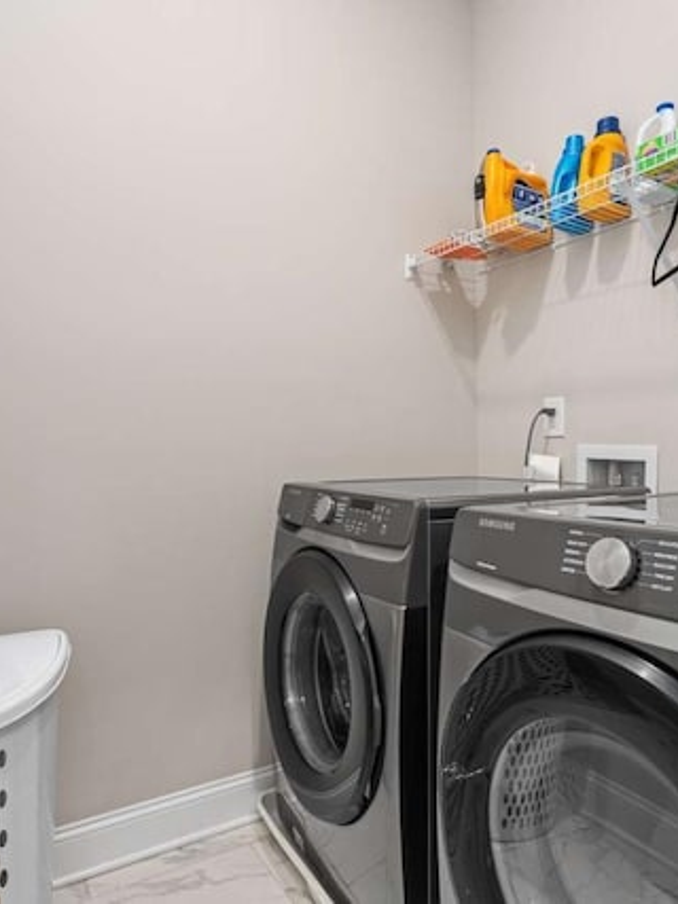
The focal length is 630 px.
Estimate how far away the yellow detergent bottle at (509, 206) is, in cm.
179.0
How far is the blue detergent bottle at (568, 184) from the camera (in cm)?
163.1
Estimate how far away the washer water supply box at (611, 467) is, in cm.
167.6
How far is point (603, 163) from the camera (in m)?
1.543
